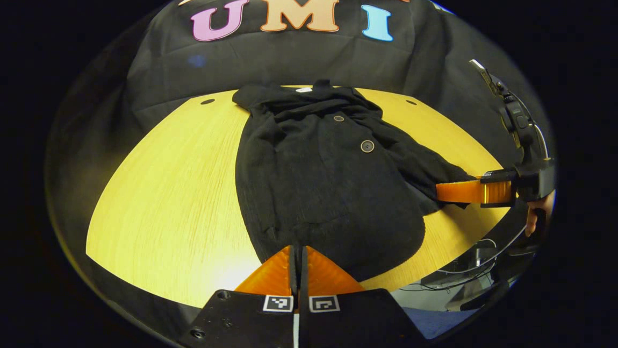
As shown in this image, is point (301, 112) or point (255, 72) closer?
point (301, 112)

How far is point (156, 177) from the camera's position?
19.2 centimetres

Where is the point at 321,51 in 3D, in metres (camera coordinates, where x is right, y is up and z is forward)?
(0.065, 0.613, 0.567)

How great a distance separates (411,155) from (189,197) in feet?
1.004

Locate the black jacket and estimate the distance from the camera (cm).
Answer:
[327, 180], 19.5 cm

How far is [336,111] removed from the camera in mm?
327

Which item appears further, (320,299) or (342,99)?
(342,99)

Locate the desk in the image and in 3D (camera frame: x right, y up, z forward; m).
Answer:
(171,197), at (-0.181, -0.034, 0.170)

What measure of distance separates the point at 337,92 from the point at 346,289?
37.5 cm

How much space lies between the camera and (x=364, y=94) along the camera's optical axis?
21.73 inches

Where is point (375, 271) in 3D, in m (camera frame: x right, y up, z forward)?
(0.062, -0.100, 0.122)

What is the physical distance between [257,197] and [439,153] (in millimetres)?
362

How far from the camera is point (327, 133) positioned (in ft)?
0.879

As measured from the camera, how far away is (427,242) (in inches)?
5.60

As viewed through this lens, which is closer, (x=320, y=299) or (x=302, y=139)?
(x=320, y=299)

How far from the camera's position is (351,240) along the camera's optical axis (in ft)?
0.471

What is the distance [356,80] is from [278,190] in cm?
74.8

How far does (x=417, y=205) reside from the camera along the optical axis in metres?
0.170

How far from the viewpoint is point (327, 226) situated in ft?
0.501
